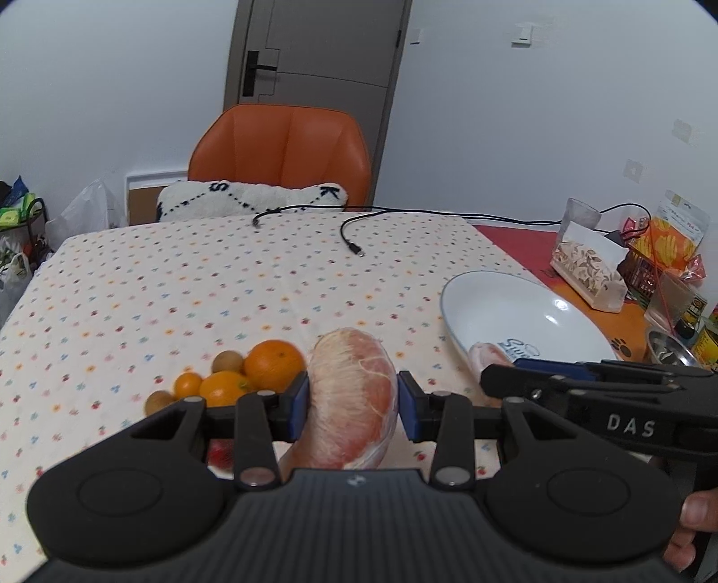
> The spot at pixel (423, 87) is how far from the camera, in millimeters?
1334
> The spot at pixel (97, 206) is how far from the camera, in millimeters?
1072
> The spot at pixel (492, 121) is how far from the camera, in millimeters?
1027
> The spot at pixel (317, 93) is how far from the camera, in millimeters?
1423
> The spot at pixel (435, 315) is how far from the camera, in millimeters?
341
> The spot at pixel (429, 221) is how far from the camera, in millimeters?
576
